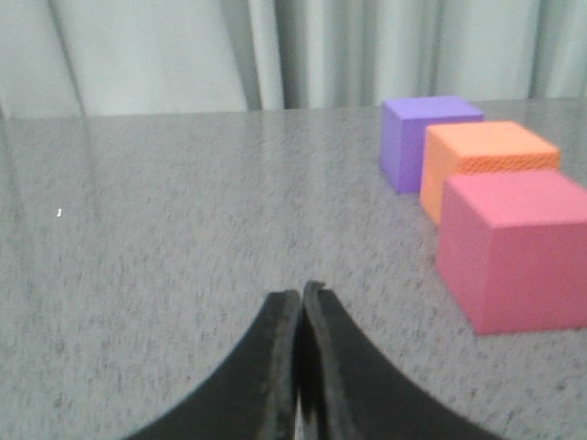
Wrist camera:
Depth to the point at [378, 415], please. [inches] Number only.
2.6

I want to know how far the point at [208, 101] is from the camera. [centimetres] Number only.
62.2

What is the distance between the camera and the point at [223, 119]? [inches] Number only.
23.4

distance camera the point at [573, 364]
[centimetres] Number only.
22.3

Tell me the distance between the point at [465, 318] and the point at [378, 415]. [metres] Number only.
0.202

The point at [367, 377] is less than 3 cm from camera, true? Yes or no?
no

